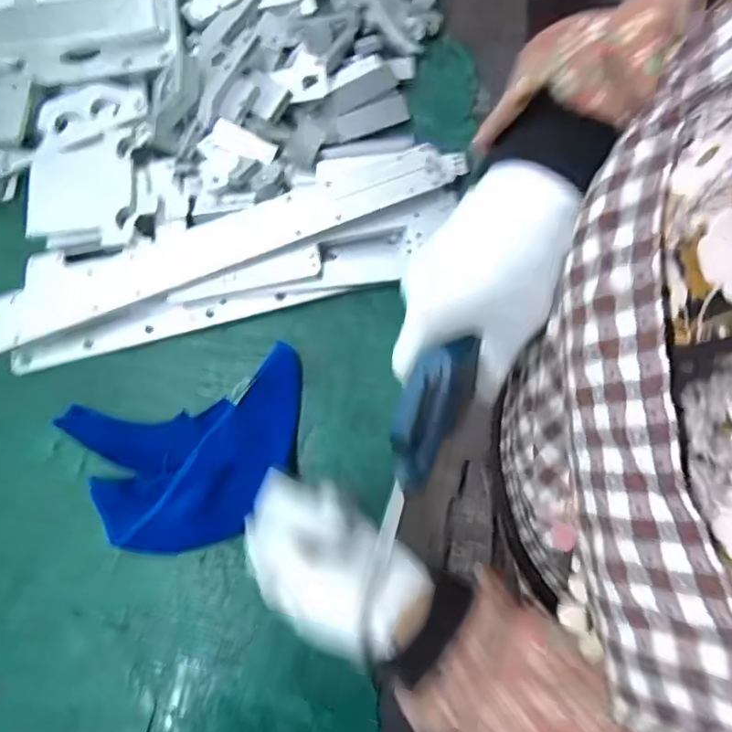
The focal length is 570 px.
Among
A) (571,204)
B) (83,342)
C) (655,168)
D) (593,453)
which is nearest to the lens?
(655,168)

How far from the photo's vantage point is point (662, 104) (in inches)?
8.24

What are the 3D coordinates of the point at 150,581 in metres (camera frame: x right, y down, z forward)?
(-0.185, 0.185, 0.491)

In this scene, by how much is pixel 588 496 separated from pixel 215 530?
1.152 feet

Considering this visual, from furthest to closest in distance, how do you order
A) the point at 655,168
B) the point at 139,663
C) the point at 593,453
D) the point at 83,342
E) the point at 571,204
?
the point at 83,342
the point at 139,663
the point at 571,204
the point at 593,453
the point at 655,168

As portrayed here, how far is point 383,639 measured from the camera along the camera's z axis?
13.09 inches

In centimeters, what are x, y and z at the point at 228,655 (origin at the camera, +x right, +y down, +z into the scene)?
(-11.4, 23.9, 47.5)

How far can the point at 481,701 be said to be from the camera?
0.304 m

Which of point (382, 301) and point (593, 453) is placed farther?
point (382, 301)

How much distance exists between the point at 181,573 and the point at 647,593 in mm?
403

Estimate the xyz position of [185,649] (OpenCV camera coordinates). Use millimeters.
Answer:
(-150, 235, 477)

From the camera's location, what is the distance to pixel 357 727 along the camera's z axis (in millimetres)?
458

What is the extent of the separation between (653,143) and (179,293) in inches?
16.72

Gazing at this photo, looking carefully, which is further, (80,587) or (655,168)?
(80,587)

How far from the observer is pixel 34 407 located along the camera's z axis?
0.526 metres

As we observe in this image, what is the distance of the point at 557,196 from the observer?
24.9 centimetres

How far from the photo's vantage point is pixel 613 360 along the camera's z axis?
0.695ft

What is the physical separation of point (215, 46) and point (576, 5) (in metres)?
0.895

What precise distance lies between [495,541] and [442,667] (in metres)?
0.181

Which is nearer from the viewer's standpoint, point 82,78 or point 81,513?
point 81,513

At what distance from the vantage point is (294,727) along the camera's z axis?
458mm

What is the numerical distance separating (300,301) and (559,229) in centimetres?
33.4

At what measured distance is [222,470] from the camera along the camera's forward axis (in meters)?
0.479
